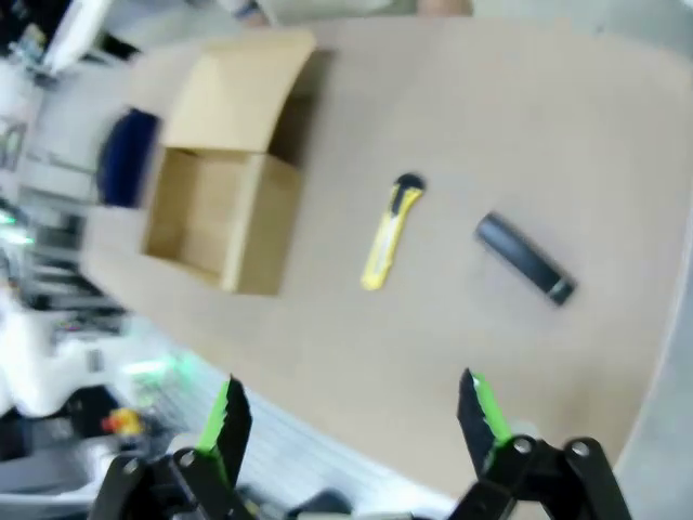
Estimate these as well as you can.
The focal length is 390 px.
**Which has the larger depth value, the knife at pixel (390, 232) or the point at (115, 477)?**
the knife at pixel (390, 232)

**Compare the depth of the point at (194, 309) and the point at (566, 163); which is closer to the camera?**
the point at (566, 163)

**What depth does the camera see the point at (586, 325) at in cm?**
35.3 cm

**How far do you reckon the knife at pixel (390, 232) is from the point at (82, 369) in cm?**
72.3 cm

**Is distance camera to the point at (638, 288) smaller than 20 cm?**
no

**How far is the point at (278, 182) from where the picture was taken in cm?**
50.4 cm

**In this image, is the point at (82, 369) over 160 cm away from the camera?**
no

